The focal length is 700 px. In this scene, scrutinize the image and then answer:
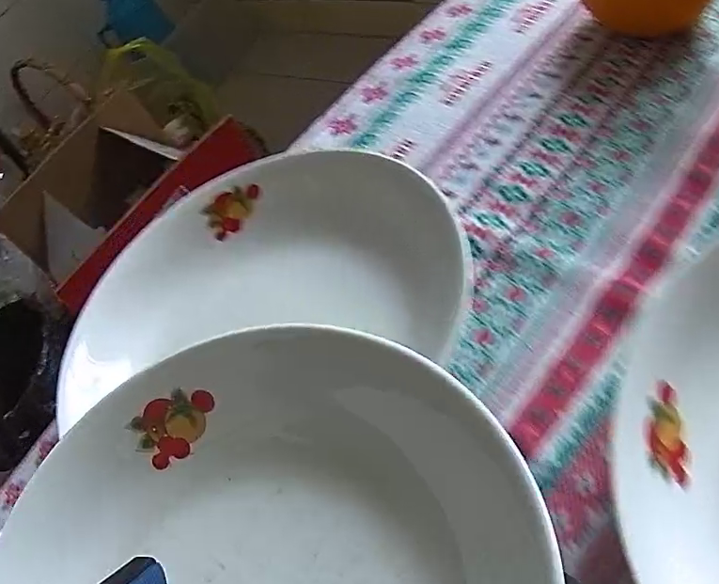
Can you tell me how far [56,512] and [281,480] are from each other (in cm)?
7.1

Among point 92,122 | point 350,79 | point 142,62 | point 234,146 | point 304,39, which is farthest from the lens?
point 304,39

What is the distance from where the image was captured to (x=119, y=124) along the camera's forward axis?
1.068m

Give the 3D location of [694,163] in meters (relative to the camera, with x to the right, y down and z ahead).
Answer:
(0.145, -0.061, 0.279)

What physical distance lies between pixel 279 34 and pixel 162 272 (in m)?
1.564

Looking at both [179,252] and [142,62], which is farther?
[142,62]

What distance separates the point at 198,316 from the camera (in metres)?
0.323

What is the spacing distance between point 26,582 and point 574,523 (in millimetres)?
170

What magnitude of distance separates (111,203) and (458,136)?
35.22 inches

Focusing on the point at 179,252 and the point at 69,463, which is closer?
the point at 69,463

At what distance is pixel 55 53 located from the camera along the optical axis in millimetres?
1598

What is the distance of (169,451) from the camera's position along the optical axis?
7.29 inches

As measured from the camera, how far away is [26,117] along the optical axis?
5.194ft

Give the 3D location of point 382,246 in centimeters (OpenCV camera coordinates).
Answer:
(1.0, -1.9, 29.9)

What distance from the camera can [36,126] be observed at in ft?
5.254

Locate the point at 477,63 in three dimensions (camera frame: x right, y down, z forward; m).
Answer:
(0.065, -0.128, 0.372)

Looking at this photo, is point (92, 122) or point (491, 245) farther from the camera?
point (92, 122)

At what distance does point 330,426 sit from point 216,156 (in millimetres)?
738

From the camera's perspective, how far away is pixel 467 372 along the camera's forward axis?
0.258 meters

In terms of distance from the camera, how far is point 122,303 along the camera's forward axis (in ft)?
1.051

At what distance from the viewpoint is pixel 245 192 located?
1.092 feet

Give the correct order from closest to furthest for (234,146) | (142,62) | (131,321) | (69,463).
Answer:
(69,463) → (131,321) → (234,146) → (142,62)

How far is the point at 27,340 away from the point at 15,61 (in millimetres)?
926
